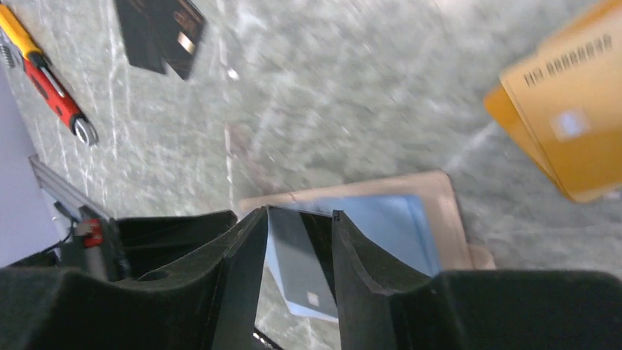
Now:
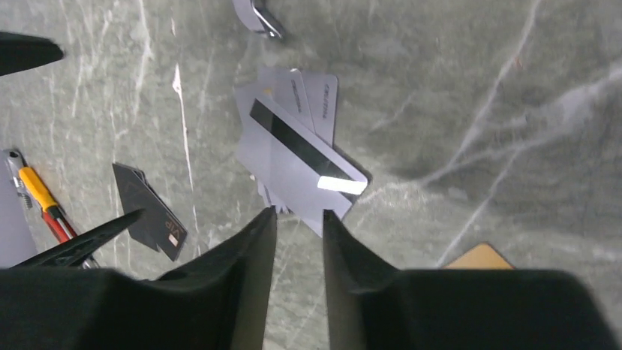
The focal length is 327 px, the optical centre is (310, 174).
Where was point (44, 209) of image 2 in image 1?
[25, 56]
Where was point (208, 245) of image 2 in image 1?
[237, 31]
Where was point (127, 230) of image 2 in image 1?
[124, 55]
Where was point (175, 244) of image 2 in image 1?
[188, 48]
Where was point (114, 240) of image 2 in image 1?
[109, 81]
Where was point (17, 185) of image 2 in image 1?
out of view
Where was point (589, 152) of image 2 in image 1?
out of view
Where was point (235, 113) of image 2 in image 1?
out of view
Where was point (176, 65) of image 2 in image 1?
out of view
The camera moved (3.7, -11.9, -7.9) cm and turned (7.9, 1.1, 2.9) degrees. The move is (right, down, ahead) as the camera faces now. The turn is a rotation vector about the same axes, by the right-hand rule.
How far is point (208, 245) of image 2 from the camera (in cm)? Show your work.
In image 1: (237, 31)
Lens distortion: small
Without the rotation = (237, 31) rotated by (-7.9, -1.1, -2.9) degrees = (228, 85)
Parallax in y = 85 - 245 = -160 px
Pixels from centre = 85 - 174 = -89 px
Depth = (focal length · move down - pixels from centre · move ahead) / parallax = (327 · (-11.9) - (-89) · (-7.9)) / (-160) = (-3891.3 - 703.1) / (-160) = -4594.4 / (-160) = 28.7 cm
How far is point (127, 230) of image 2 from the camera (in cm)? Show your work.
In image 1: (124, 55)
Lens distortion: small
Without the rotation = (124, 55) rotated by (-7.9, -1.1, -2.9) degrees = (118, 112)
Parallax in y = 112 - 230 = -118 px
Pixels from centre = 112 - 174 = -62 px
Depth = (focal length · move down - pixels from centre · move ahead) / parallax = (327 · (-11.9) - (-62) · (-7.9)) / (-118) = (-3891.3 - 489.8) / (-118) = -4381.1 / (-118) = 37.1 cm
